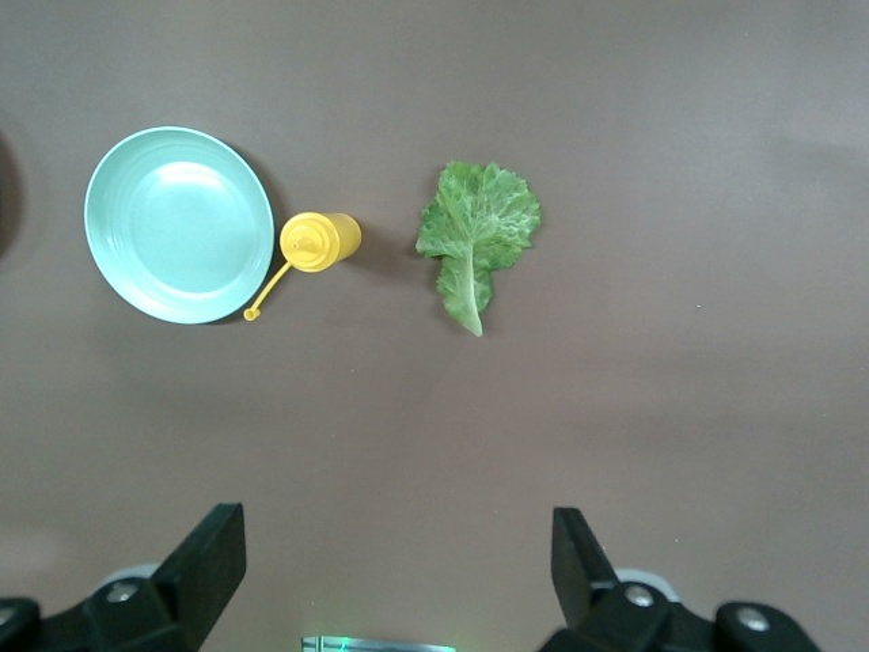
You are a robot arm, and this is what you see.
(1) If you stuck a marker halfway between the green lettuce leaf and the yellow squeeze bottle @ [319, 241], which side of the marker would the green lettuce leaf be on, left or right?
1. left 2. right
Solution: 2
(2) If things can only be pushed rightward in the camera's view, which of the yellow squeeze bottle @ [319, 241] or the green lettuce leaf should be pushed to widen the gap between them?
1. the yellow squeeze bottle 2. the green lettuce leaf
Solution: 2
